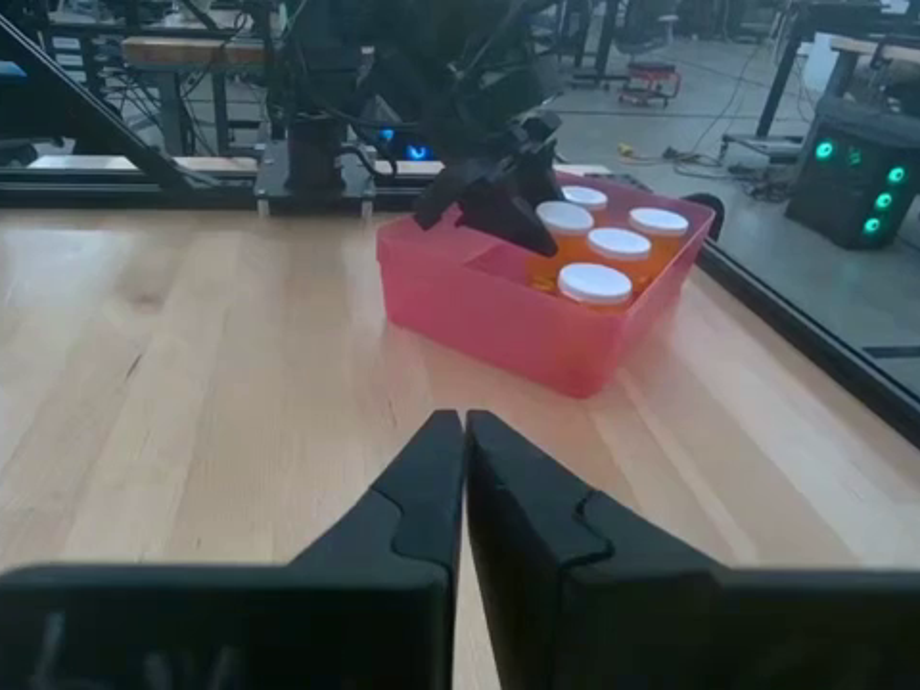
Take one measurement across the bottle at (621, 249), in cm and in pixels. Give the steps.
Actual span ≈ 5.3 cm
Edge pixels: (597, 230), (654, 275)
Span in the image = √((654 − 597)² + (275 − 230)²) = 73 px
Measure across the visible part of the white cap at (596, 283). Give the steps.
Actual span ≈ 4.8 cm
Edge pixels: (558, 283), (631, 283)
Span in the image = 631 − 558 = 73 px
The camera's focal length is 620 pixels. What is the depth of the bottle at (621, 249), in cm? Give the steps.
Distance = focal length × actual span / span in the image = 620 × 5.3 / 73 = 45.0 cm
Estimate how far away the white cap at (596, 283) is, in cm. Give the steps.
Distance = focal length × actual span / span in the image = 620 × 4.8 / 73 = 40.8 cm
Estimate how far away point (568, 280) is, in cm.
39.5
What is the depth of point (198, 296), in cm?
49.9
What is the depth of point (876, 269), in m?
2.896
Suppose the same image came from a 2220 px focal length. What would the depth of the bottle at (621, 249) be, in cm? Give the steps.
Distance = focal length × actual span / span in the image = 2220 × 5.3 / 73 = 161.2 cm
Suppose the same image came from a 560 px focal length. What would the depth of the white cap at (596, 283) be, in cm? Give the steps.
Distance = focal length × actual span / span in the image = 560 × 4.8 / 73 = 36.8 cm
